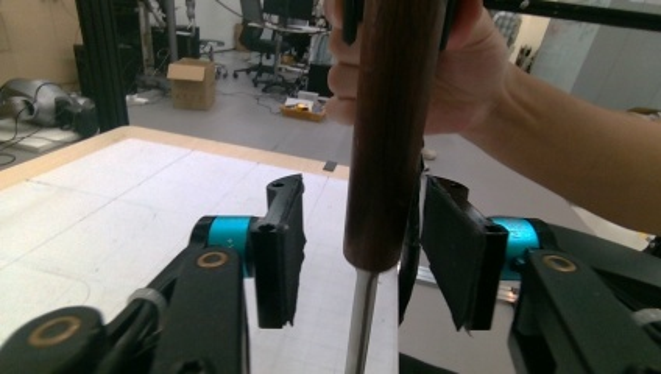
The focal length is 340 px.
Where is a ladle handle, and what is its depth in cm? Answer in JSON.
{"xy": [390, 141], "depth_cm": 8.5}
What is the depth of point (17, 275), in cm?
31.3
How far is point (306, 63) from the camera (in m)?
4.15
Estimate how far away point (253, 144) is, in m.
2.42
